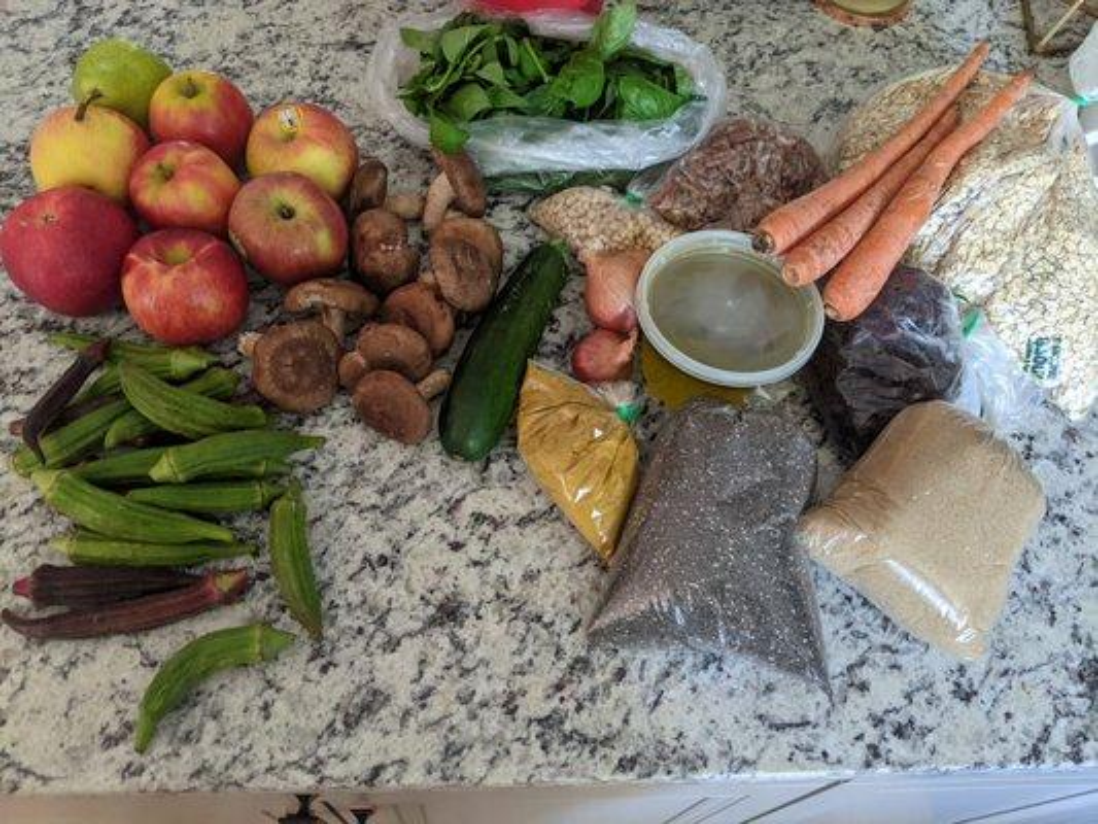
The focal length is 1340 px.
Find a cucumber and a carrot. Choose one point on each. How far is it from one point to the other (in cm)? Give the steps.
Cucumber: at (501, 355), depth ≈ 94.9 cm
Carrot: at (911, 211), depth ≈ 97.4 cm
Gap across the image ≈ 31.6 cm
Depth gap = 97.4 - 94.9 = 2.5 cm
Total distance = √(gap across the image² + depth gap²) = √(31.6² + 2.5²) = 31.7 cm
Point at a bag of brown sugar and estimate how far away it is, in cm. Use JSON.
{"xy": [930, 526], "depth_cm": 85.4}
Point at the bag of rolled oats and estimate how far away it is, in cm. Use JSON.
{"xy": [1012, 227], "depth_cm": 96.2}
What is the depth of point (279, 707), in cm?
83.9
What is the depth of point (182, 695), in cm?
83.0
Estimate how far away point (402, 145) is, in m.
1.099
